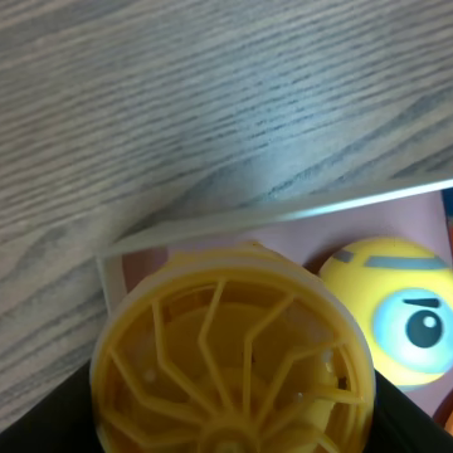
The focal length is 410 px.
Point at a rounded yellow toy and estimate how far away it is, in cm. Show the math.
Position in the image: (390, 281)
Edges: (367, 241), (445, 370)
Size in pixels = sqrt((445 - 367)^2 + (370 - 241)^2) = 151 px
Physical size: about 5.3 cm
Depth = focal length * physical size / size in pixels = 410 * 5.3 / 151 = 14.4 cm
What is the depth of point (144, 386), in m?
0.07
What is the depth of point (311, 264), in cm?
18.9
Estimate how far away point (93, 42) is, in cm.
18.2
